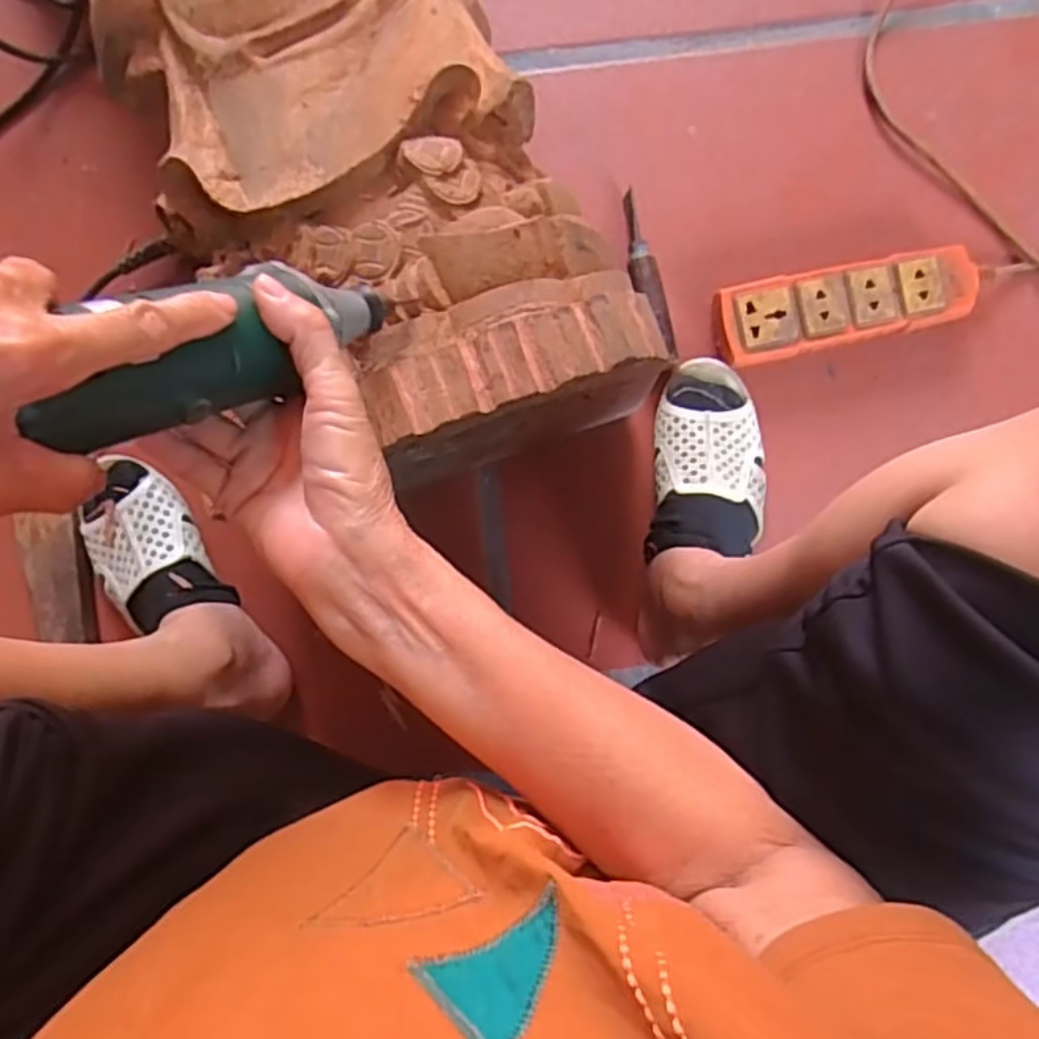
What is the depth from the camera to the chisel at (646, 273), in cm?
63.6
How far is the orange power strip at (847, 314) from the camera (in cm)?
62.4
